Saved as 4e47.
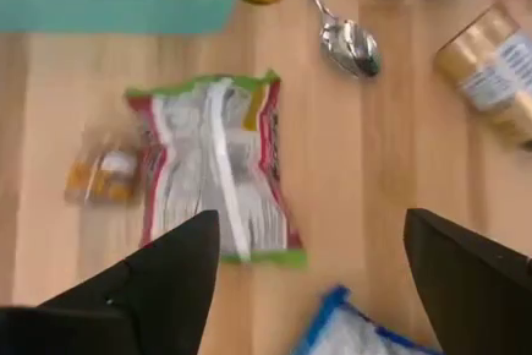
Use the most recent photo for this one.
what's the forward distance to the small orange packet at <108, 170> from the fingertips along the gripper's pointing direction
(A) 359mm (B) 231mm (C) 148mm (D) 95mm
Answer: C
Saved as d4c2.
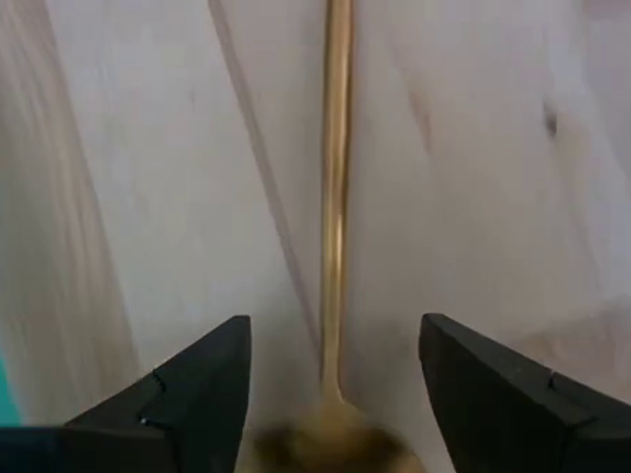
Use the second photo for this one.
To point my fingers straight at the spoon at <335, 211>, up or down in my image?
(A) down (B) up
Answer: B
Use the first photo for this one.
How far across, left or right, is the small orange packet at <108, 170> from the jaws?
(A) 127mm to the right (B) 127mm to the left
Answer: B
